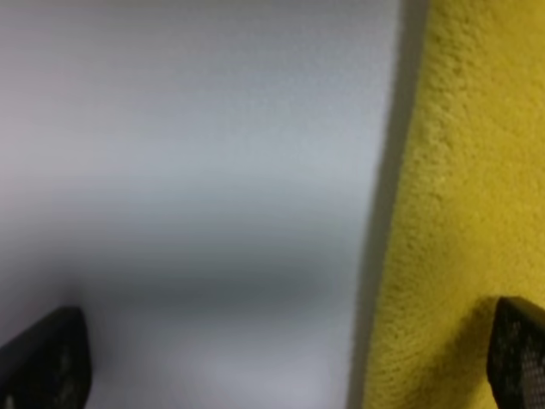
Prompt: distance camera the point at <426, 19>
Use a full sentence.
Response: The range from the camera to the point at <426, 19> is 10.2 cm.

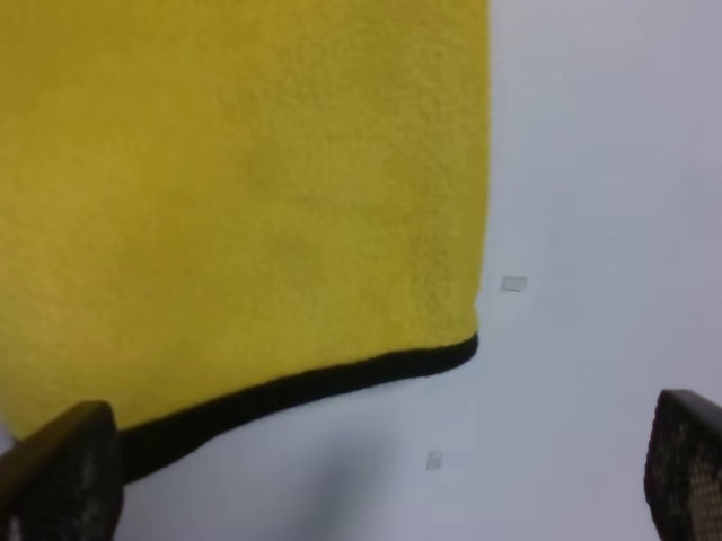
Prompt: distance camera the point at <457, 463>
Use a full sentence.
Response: The range from the camera to the point at <457, 463> is 24.8 cm.

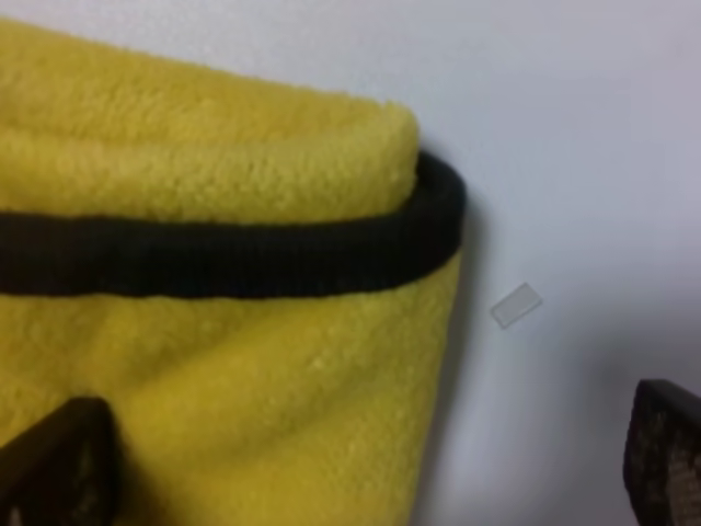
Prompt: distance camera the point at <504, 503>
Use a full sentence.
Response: The range from the camera to the point at <504, 503> is 12.8 cm.

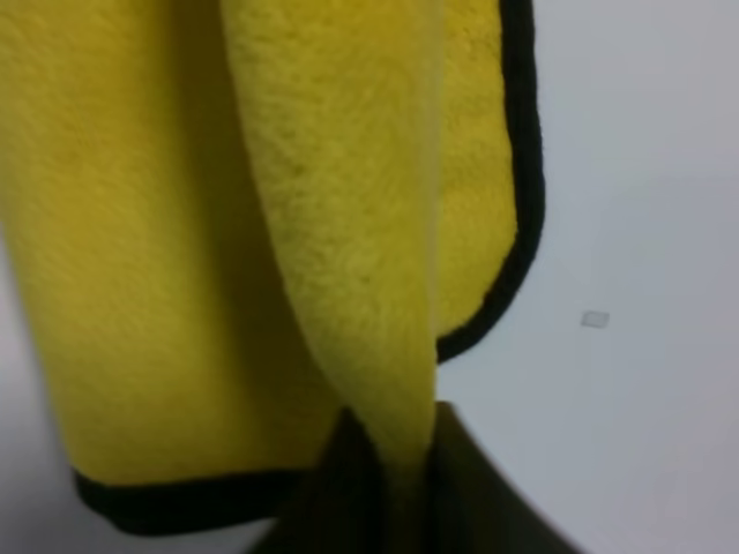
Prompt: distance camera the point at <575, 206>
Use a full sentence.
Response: The range from the camera to the point at <575, 206> is 21.4 cm.

